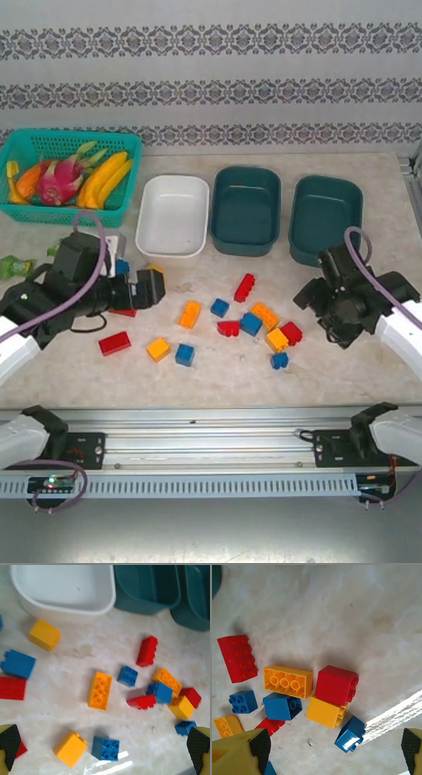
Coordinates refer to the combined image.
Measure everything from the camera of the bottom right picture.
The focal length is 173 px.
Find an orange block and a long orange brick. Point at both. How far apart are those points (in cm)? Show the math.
Orange block: pixel (326, 712), depth ≈ 20.4 cm
Long orange brick: pixel (287, 680), depth ≈ 22.0 cm
Offset across the image ≈ 6.2 cm
Depth offset = 22.0 - 20.4 = 1.6 cm
Distance = √(offset across the image² + depth offset²) = √(6.2² + 1.6²) = 6.4 cm
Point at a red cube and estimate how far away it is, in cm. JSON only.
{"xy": [335, 685], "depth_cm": 19.1}
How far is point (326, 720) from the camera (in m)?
0.207
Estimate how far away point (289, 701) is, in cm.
22.8
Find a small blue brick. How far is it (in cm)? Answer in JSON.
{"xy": [350, 734], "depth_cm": 20.2}
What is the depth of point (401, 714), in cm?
20.8
